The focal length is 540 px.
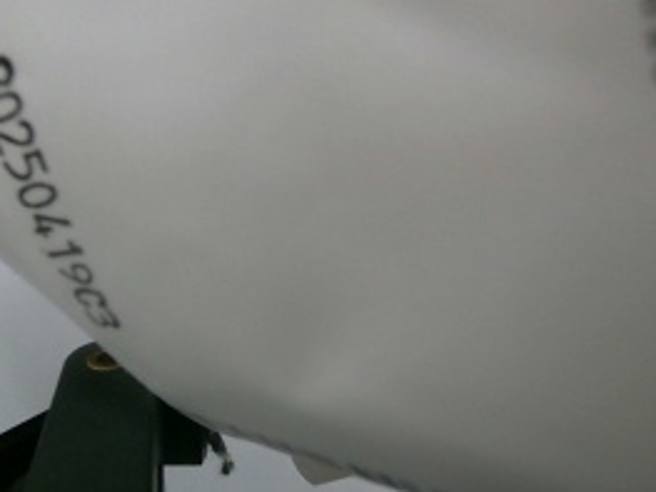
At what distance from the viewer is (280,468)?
0.159 m

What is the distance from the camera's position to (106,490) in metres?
0.058

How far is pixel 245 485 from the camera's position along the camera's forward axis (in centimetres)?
15.7

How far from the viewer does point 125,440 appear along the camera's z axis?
65mm

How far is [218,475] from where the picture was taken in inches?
6.32

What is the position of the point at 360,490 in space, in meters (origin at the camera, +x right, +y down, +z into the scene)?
(0.008, 0.067, 0.152)

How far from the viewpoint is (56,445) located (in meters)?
0.063

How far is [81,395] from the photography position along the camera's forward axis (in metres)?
0.072

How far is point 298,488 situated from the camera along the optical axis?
0.154 m

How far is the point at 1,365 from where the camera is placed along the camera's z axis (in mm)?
206
